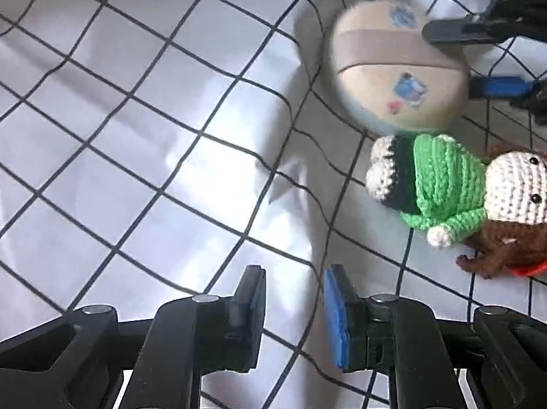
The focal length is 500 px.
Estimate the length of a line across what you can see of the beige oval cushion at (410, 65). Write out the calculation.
Physical size ≈ 8.7 cm
Edge pixels: (329, 68), (466, 64)
Apparent size = √((466 - 329)² + (68 - 64)²) = 137 px
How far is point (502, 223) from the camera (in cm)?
25.0
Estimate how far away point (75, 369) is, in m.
0.067
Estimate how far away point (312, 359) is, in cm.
20.5
